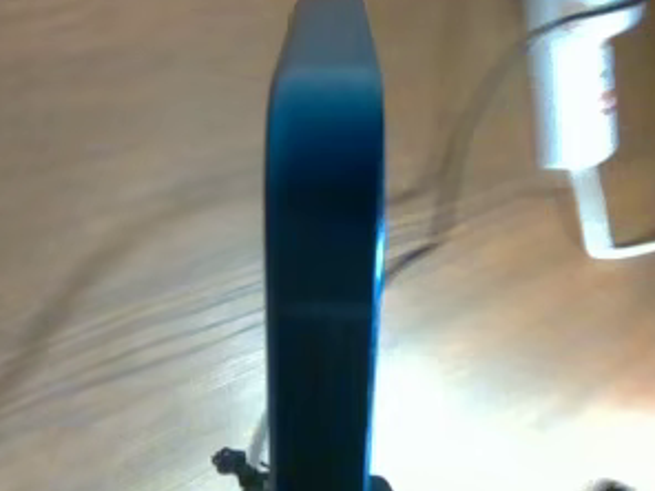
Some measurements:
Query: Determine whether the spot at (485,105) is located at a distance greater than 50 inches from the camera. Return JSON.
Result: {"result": false}
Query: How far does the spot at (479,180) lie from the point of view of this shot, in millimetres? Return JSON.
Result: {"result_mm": 544}
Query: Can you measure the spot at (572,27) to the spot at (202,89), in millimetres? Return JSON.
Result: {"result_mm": 315}
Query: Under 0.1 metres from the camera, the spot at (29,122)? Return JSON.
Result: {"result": false}
